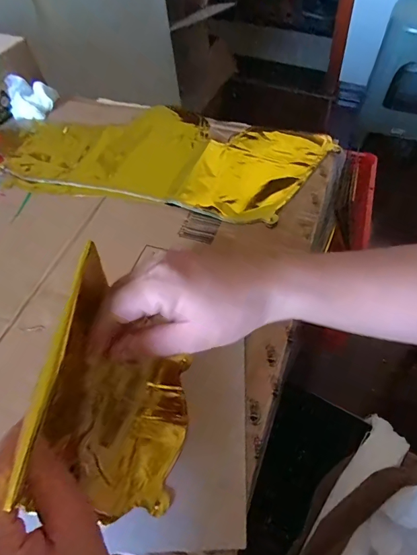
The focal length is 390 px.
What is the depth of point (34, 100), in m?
0.52
